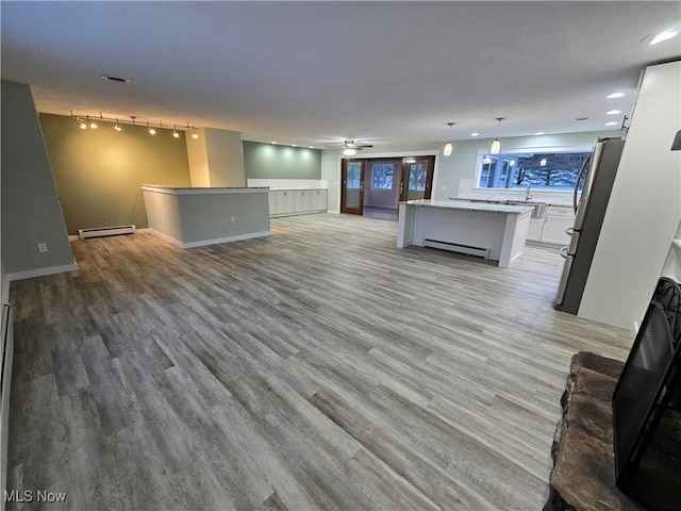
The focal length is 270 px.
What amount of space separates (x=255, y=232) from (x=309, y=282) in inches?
122

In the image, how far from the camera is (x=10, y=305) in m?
2.79

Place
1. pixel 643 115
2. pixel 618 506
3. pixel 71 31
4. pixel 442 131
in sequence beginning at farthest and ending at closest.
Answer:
1. pixel 442 131
2. pixel 643 115
3. pixel 71 31
4. pixel 618 506

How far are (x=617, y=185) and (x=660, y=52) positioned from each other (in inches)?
39.7

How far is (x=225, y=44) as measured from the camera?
83.2 inches

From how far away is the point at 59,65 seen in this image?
2.60 metres

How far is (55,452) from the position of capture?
1379 millimetres

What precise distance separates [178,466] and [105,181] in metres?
6.52

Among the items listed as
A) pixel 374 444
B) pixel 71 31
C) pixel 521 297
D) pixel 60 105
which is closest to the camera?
pixel 374 444

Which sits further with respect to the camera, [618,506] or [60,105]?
[60,105]

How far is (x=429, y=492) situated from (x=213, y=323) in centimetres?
216

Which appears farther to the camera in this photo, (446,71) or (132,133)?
(132,133)

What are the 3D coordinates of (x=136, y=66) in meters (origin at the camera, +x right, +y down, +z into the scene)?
(-1.92, -1.78, 2.59)

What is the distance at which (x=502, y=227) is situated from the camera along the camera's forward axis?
15.0ft

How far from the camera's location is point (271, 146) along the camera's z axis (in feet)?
28.7

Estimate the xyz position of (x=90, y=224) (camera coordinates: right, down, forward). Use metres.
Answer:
(-5.19, -0.65, 5.71)

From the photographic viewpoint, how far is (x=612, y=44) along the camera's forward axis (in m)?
2.00

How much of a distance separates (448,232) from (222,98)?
4271 mm

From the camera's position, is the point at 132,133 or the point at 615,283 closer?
the point at 615,283

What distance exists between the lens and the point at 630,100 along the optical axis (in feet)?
11.1

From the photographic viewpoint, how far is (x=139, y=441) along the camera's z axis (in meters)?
1.45

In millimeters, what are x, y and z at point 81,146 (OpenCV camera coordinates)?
(-5052, -2127, 5359)

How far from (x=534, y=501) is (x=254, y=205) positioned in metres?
5.98
